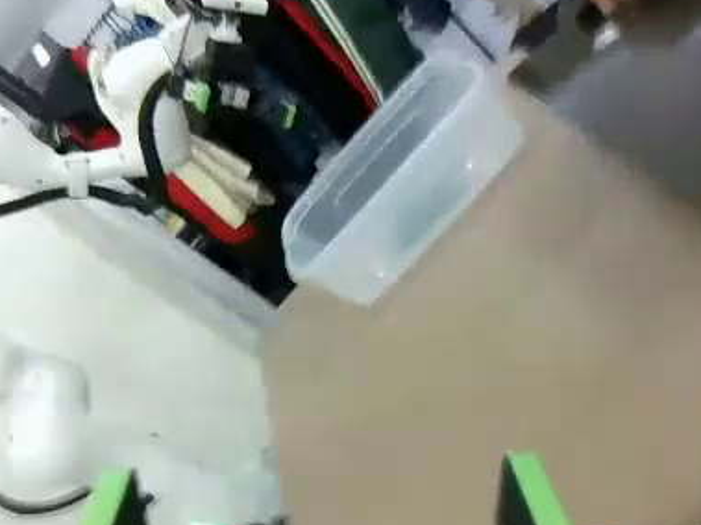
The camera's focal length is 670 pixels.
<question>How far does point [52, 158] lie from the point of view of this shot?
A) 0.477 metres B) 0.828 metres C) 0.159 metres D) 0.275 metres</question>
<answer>B) 0.828 metres</answer>
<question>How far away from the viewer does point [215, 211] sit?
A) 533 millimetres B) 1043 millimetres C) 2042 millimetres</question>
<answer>C) 2042 millimetres</answer>
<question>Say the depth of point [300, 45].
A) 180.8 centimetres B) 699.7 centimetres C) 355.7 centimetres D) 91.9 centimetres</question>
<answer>A) 180.8 centimetres</answer>
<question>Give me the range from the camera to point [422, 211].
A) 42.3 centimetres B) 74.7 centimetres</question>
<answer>B) 74.7 centimetres</answer>
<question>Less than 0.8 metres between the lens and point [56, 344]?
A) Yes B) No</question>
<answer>B) No</answer>
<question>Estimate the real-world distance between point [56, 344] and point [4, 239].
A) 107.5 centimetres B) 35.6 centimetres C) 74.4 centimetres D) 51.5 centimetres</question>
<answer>B) 35.6 centimetres</answer>
